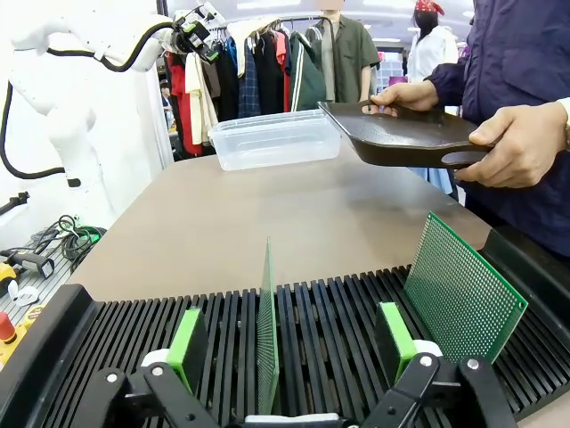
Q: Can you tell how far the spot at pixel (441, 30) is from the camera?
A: 188.3 centimetres.
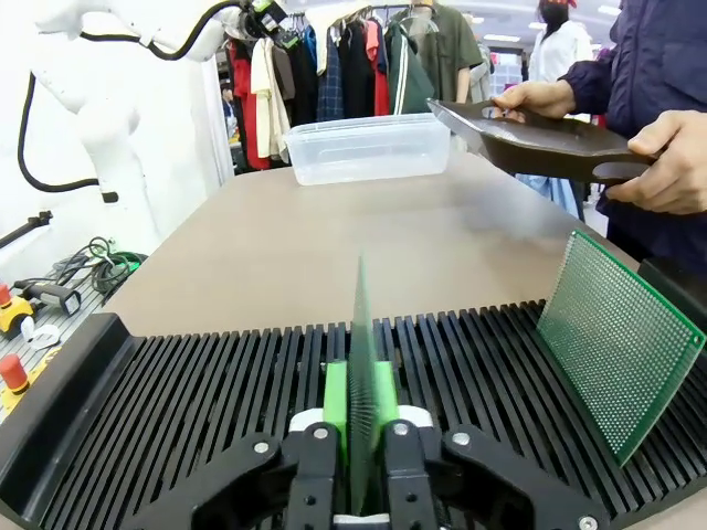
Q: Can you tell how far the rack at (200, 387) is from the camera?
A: 22.8 centimetres.
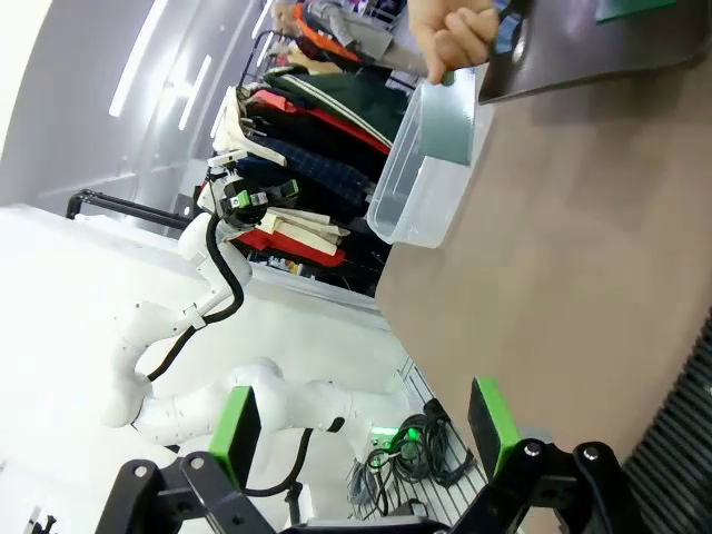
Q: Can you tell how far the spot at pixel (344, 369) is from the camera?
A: 202.1 centimetres.
